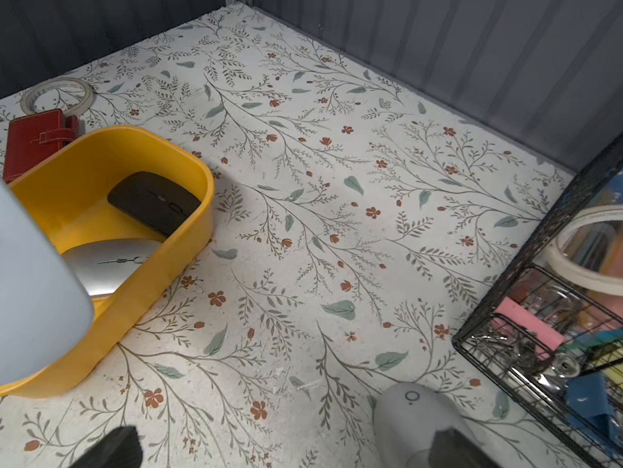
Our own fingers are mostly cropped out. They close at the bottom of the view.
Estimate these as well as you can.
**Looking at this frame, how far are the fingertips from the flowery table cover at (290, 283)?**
approximately 8.8 inches

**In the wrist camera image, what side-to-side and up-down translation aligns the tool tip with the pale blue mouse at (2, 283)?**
left: 4.7 inches, then up: 1.0 inches

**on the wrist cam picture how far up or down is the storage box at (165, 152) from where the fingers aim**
up: 1.7 inches

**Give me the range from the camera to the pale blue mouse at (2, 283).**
approximately 5.0 inches

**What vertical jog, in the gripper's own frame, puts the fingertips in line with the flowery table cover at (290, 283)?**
down: 2.6 inches

